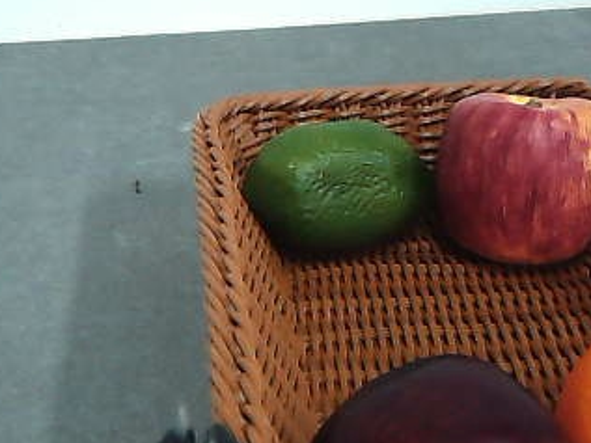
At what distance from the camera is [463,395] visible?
0.711 ft

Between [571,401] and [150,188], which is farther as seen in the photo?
[150,188]

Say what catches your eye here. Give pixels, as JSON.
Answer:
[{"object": "basket", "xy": [265, 317]}]

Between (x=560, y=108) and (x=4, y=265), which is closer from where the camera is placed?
(x=560, y=108)

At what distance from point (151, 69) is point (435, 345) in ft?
1.294

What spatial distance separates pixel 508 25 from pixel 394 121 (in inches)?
14.18

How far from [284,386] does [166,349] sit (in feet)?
0.284

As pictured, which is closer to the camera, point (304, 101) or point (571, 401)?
point (571, 401)

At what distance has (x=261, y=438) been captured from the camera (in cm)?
21.2

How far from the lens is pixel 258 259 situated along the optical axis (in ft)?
1.068

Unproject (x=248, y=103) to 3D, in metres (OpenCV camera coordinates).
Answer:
(-0.023, -0.057, 0.410)

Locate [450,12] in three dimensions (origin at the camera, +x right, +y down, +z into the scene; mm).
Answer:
(132, -181, 760)

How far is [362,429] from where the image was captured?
21.3 centimetres

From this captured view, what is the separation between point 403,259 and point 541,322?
65 mm

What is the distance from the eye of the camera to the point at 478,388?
220 mm

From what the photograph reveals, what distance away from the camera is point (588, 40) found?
27.30 inches

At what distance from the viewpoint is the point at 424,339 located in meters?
0.335

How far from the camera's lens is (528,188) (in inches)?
13.54
